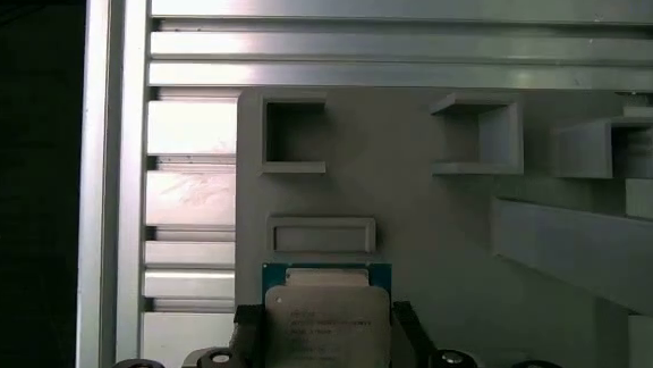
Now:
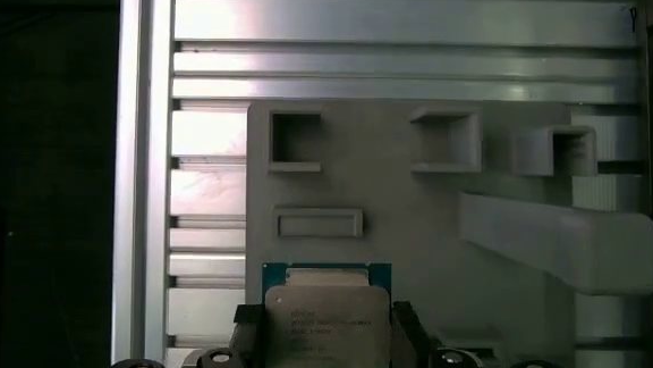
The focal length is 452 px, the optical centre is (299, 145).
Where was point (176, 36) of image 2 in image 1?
[153, 13]
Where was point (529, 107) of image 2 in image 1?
[578, 96]
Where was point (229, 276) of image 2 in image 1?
[215, 298]
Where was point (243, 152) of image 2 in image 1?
[232, 150]
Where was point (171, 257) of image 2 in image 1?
[147, 275]
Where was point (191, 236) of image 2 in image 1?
[170, 250]
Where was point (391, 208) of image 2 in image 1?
[410, 217]
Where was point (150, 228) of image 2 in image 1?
[122, 240]
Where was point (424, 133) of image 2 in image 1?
[448, 127]
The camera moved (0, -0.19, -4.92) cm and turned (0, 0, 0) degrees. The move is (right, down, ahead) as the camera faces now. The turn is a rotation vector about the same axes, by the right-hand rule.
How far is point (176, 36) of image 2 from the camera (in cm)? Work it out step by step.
Same point in image 1: (153, 13)
Lens distortion: small
With the camera's turn undone = (153, 13) rotated by (0, 0, 0) degrees = (153, 13)
Shift in x = 153 − 176 = -23 px
Pixels from centre = 153 − 299 = -146 px
Depth = (focal length × move right − pixels from centre × move ahead) ÷ shift = (452 × 0 − (-146) × (-4.92)) ÷ (-23) = (0 − 718.32) ÷ (-23) = -718.32 ÷ (-23) = 31.2 cm
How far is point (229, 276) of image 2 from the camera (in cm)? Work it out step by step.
Same point in image 1: (215, 298)
Lens distortion: small
With the camera's turn undone = (215, 298) rotated by (0, 0, 0) degrees = (215, 298)
Shift in y = 298 − 276 = 22 px
Pixels from centre = 298 − 145 = 153 px
Depth = (focal length × move down − pixels from centre × move ahead) ÷ shift = (452 × (-0.19) − 153 × (-4.92)) ÷ 22 = (-85.88 − (-752.76)) ÷ 22 = 666.88 ÷ 22 = 30.3 cm
